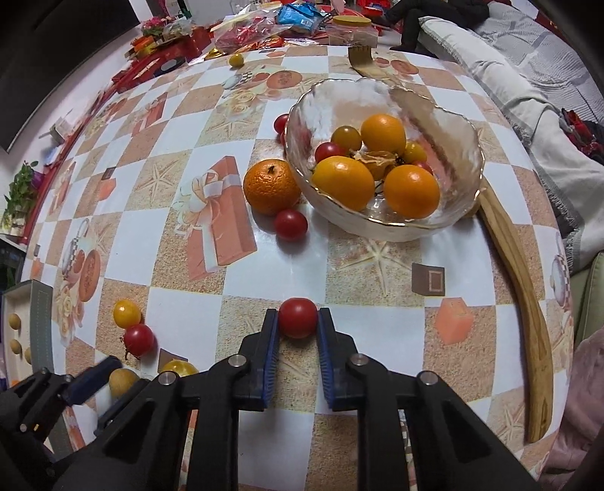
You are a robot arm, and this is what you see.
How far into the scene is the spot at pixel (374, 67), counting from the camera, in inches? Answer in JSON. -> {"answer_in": 8.3}
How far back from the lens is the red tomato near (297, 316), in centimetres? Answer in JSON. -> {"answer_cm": 11.3}
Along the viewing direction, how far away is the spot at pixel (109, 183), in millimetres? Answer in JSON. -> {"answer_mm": 199}
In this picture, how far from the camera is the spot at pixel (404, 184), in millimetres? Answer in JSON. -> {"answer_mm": 118}
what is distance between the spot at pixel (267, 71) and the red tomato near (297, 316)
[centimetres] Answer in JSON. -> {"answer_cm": 29.7}
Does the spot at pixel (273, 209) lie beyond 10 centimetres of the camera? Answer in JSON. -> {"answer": true}
